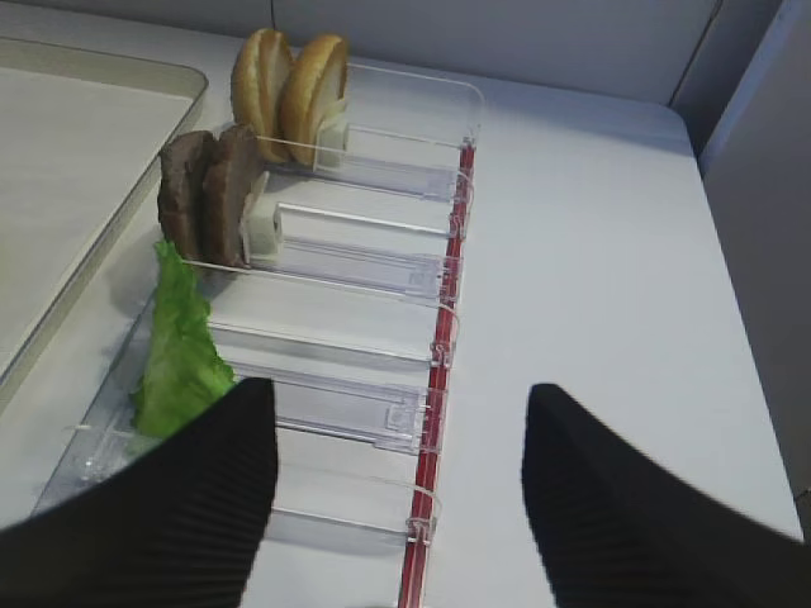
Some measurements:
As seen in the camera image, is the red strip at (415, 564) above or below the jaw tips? below
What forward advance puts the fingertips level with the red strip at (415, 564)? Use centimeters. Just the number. 12.6
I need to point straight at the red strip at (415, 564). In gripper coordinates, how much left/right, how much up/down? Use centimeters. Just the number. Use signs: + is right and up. 0.4, -16.9
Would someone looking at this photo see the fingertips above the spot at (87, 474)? yes
